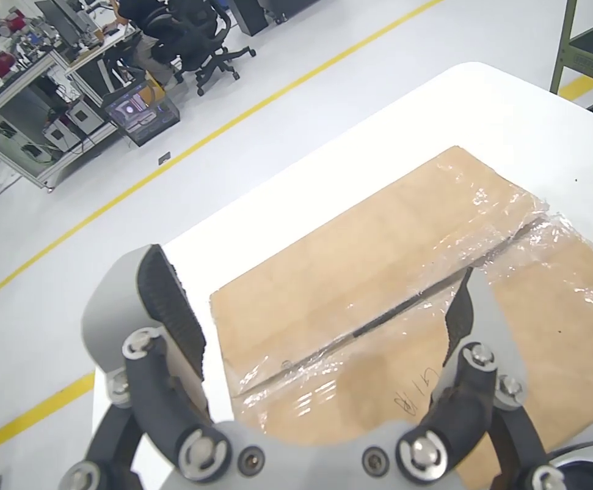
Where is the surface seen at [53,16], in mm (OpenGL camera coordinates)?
(-1882, 1757, -2210)

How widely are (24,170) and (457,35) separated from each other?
382.7cm

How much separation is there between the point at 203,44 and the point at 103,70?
87.5 centimetres

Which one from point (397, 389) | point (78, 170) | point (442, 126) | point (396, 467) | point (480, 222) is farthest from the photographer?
point (78, 170)

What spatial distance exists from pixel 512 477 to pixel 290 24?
146.50 inches

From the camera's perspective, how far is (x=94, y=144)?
2.886 metres

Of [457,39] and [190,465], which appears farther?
[457,39]

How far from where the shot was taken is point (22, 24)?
100.20 inches

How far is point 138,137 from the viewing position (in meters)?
2.638

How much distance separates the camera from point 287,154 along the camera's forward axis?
5.787ft

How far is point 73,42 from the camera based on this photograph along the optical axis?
238.5 cm

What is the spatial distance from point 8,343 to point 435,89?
2.705 metres

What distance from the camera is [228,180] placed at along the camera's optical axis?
186.2 centimetres

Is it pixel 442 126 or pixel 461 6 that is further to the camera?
pixel 461 6

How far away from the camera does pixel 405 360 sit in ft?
0.670

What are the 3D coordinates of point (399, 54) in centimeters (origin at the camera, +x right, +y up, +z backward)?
(68.5, 127.9, -191.0)

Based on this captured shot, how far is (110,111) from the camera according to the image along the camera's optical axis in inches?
98.60

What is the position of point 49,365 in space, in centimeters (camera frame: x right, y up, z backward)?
(-137.0, -66.3, -159.8)

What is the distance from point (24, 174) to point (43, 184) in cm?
17.7

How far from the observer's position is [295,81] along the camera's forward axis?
7.344 feet

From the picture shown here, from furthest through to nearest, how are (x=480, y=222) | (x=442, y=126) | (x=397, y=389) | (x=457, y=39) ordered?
(x=457, y=39) > (x=442, y=126) > (x=480, y=222) > (x=397, y=389)

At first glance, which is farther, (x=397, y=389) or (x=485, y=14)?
(x=485, y=14)

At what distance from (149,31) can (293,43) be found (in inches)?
52.45
